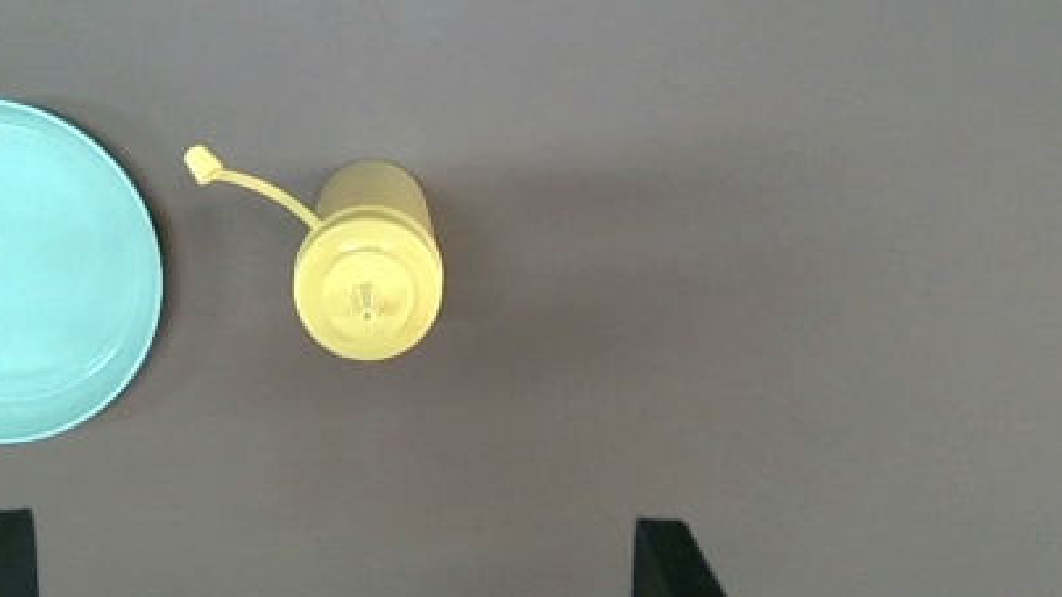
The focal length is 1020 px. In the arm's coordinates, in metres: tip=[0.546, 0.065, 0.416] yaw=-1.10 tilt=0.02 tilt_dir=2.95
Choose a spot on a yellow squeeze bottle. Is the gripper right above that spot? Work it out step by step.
Yellow squeeze bottle: at (366, 261)
Going straight down, the gripper lands at: (386, 238)
Error right in the picture ≈ -0.008 m
Error up in the picture ≈ -0.008 m
Picture right, in the arm's axes = (cos(yaw), sin(yaw)) = (cos(-1.10), sin(-1.10)) = (0.454, -0.891)
Picture up, in the arm's axes = (-sin(yaw), cos(yaw)) = (0.891, 0.454)
Move = error right × picture right + error up × picture up = -0.008 × (0.454, -0.891) + (-0.008) × (0.891, 0.454) = (-0.011, 0.003) m
New position = tip + move = (0.546, 0.065) + (-0.011, 0.003) = (0.535, 0.068) m
Length of the move = √((-0.011)² + 0.003²) = 0.011 m
Lined up (within 0.02 m)? 0.011 < 0.02, so yes
